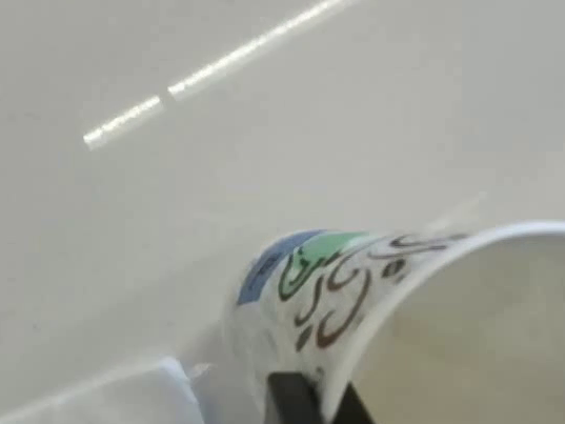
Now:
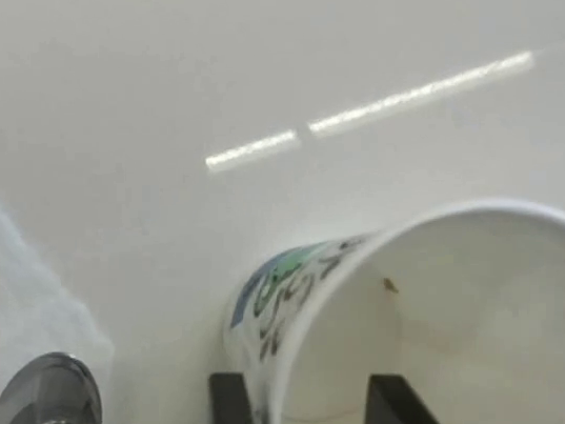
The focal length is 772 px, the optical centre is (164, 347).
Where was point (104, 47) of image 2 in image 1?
out of view
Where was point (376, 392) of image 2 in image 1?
moved
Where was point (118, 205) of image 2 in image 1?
out of view
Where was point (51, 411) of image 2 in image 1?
out of view
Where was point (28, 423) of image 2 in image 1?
out of view
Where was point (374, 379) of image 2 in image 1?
moved
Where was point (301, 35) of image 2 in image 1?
out of view
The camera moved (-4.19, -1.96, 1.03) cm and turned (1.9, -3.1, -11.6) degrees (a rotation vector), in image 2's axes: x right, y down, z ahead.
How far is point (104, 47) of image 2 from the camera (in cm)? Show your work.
Match in image 1: out of view, so can't triangulate
Depth by eye: about 24.1 cm
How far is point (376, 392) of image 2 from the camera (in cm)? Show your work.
Match in image 1: it moved, so can't triangulate
Depth by eye: about 16.1 cm
